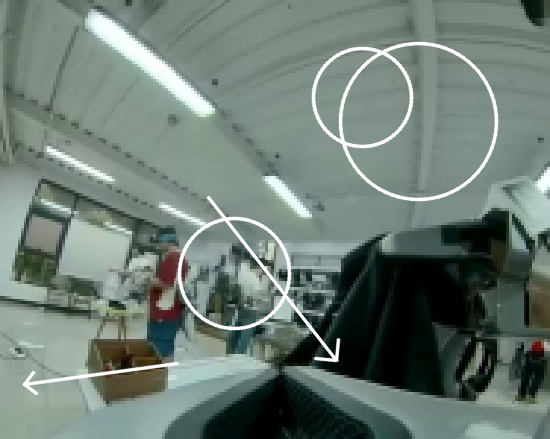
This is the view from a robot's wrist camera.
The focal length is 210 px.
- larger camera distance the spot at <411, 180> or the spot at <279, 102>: the spot at <411, 180>
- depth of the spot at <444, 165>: 2.1 m
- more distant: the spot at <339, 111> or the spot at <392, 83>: the spot at <339, 111>
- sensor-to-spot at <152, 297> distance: 1.6 m
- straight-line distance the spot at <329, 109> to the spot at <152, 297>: 2.5 m
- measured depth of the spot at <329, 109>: 2.0 m
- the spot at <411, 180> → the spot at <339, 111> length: 1.5 m
